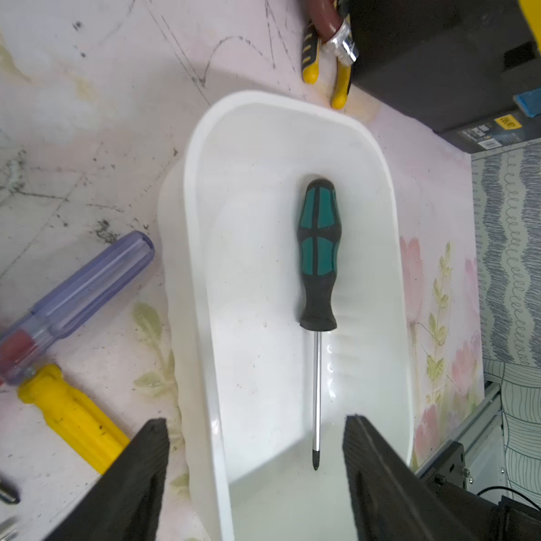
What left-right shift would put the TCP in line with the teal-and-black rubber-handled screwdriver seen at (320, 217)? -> About 4.8 centimetres to the right.
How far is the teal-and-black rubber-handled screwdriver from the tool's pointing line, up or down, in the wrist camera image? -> Approximately 1.6 centimetres up.
